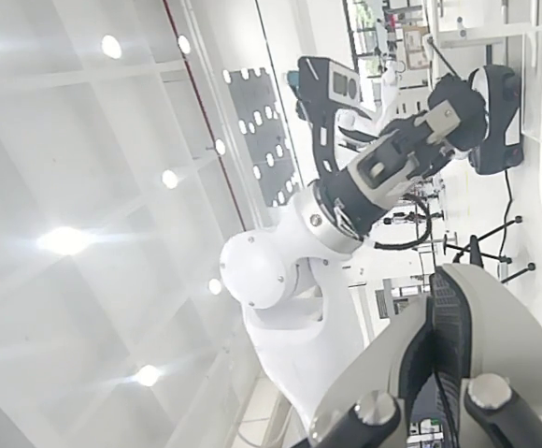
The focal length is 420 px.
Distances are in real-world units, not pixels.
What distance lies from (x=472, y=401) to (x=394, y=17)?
718.9 cm

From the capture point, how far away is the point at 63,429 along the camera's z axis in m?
4.99

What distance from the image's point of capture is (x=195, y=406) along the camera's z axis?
20.447ft

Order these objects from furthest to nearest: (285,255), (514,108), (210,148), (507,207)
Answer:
(210,148), (507,207), (514,108), (285,255)

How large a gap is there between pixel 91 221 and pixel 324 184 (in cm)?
575.9

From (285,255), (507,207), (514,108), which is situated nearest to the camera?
(285,255)

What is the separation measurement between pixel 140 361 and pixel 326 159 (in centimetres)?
590.5

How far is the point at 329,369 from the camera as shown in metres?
0.44

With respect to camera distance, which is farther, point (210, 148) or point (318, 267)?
point (210, 148)

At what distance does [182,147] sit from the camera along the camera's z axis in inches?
284.71

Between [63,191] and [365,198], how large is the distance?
573.8 cm

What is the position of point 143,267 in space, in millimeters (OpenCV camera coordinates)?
(-1473, 609, 6202)

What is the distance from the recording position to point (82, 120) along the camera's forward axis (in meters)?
6.10

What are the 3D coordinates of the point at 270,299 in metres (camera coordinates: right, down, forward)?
(0.001, 0.073, 0.417)

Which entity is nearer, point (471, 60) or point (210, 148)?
point (471, 60)

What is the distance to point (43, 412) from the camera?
4906 mm

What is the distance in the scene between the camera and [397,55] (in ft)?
8.82

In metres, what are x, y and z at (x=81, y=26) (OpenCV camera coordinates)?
(-1.917, -2.160, 6.357)

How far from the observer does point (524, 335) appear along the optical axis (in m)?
0.09

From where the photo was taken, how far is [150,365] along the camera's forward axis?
19.439ft

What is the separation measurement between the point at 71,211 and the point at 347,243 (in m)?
5.68

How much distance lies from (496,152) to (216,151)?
542.4cm

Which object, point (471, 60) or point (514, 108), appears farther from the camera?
point (471, 60)
